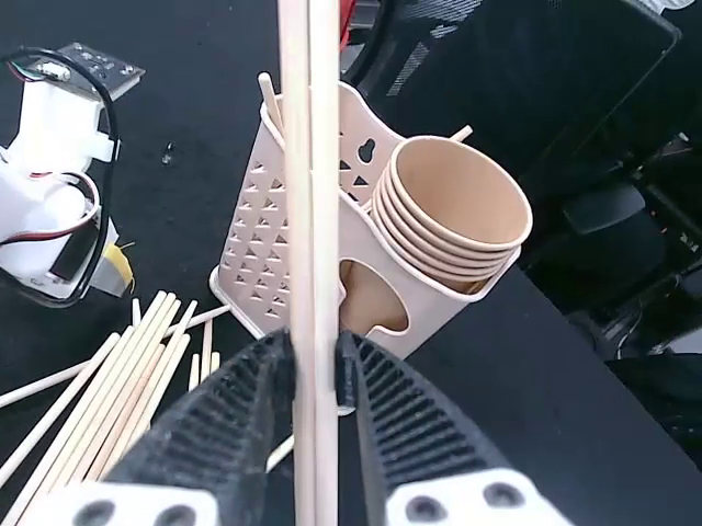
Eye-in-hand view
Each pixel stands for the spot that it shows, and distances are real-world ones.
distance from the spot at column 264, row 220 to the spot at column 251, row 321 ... 8.5 centimeters
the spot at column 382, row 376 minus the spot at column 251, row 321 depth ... -23.6 centimeters
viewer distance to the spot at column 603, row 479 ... 37.6 centimeters
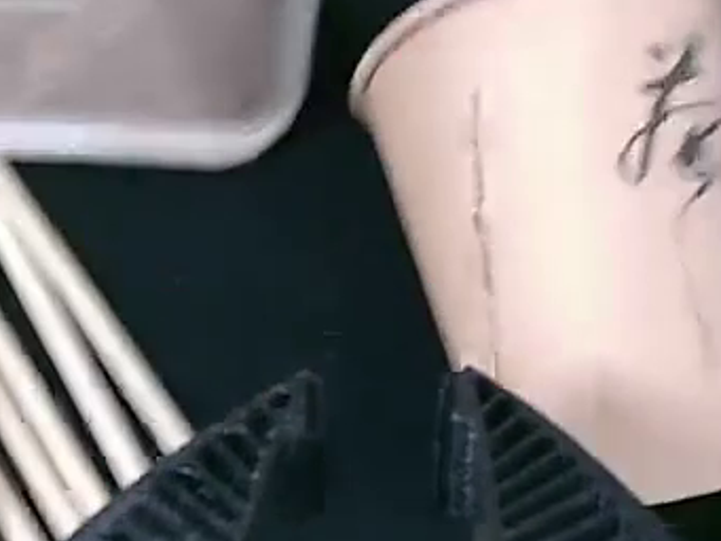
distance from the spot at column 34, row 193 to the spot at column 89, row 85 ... 3.2 centimeters
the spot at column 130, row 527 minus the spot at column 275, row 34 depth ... -10.2 centimeters
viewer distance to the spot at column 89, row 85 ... 20.7 centimeters
